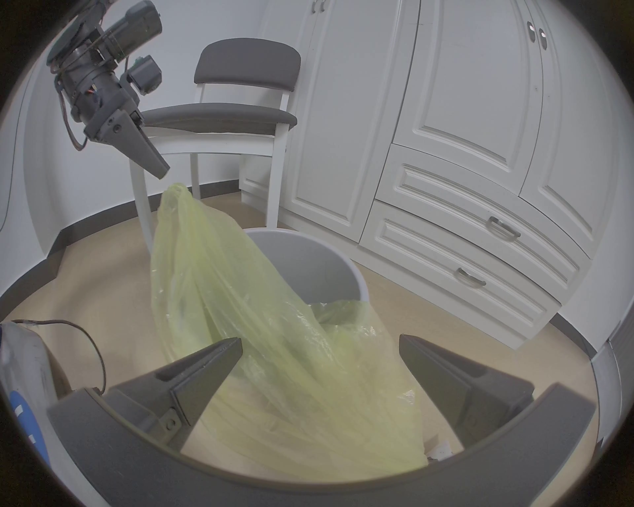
(1) How much extra depth does the surface at [260, 185] have over the surface at [278, 240], in inches?
Solution: 21.4 inches
(2) Is the surface at [358, 206] nearer the camera than the surface at [185, 148], or is it the reverse?
Solution: the surface at [185, 148]
(3) The surface at [443, 334] vs the surface at [301, 165]: is the first one farther from the camera?
Solution: no
(4) Camera distance of the surface at [449, 311], in inches?
Solution: 20.1 inches
(5) If I drew a straight line from the surface at [449, 311] to the surface at [358, 206], how long would it be, in inches?
Solution: 20.2 inches
